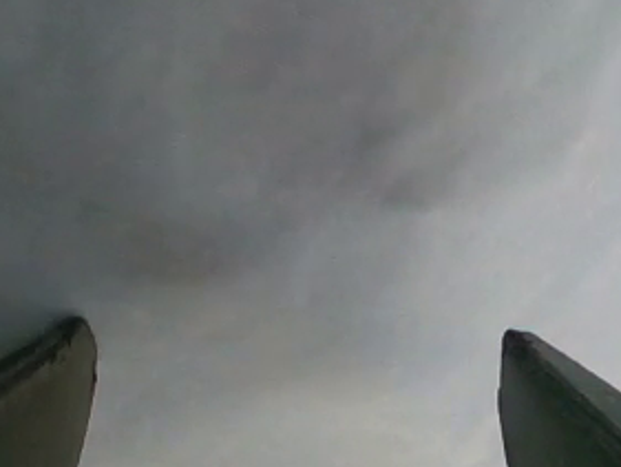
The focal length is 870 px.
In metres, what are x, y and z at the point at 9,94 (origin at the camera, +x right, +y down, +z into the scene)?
(-0.041, -0.019, 0.119)

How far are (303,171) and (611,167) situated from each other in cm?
8.5

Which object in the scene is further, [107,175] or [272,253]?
[272,253]

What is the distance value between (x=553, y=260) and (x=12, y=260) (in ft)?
0.434

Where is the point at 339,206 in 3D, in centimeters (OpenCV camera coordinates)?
(0.6, -0.5, 16.5)

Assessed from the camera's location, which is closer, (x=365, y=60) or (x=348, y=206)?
(x=365, y=60)

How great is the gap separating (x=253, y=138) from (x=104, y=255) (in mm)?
31

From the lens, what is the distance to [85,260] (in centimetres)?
14.3

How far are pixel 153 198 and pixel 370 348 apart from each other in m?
0.078

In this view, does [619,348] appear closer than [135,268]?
No

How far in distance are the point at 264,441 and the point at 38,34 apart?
0.389 ft

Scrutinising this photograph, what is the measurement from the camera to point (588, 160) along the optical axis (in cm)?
19.4

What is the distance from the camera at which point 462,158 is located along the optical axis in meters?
0.173

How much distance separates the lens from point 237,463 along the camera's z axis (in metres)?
0.204

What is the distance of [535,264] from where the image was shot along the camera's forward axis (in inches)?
8.31

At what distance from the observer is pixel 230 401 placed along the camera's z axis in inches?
7.36

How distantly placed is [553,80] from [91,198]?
0.304 ft

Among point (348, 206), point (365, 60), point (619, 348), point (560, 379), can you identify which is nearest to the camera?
point (560, 379)

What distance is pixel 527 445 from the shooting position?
127mm

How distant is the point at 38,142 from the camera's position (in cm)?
12.5

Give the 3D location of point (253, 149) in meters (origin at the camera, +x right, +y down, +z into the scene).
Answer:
(-0.010, -0.014, 0.145)

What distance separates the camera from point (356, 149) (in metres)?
0.157

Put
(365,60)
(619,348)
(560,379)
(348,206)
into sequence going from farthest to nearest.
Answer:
(619,348) → (348,206) → (365,60) → (560,379)
